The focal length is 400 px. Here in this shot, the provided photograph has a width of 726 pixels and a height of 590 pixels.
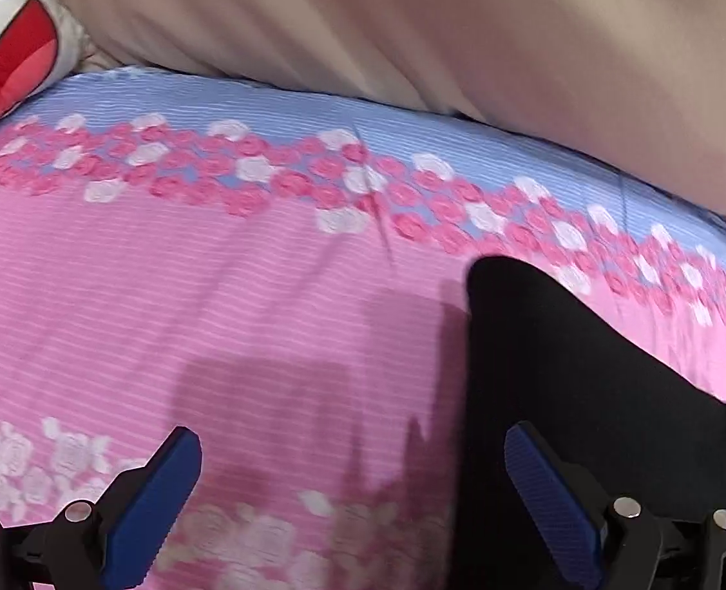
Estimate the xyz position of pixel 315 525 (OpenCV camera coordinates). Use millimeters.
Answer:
(-21, 104, 157)

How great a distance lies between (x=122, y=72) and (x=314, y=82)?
10.34 inches

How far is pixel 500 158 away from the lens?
15.21 inches

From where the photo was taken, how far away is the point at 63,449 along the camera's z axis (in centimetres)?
14.9

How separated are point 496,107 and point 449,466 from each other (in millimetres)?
349

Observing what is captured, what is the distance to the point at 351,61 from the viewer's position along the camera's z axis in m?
0.352

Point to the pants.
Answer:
[578,359]

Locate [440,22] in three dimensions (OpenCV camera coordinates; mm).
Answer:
(67, -234, 277)

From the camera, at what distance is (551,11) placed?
22.5 centimetres

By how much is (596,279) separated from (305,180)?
0.263 m

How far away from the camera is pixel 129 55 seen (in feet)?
1.212

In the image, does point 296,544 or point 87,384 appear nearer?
point 296,544

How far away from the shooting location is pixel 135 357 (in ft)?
0.622

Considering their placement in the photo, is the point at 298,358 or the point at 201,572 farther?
the point at 298,358

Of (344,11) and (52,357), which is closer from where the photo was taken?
(52,357)

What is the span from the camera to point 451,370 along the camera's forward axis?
223 millimetres

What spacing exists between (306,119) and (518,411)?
32.6cm

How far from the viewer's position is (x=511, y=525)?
0.143 meters
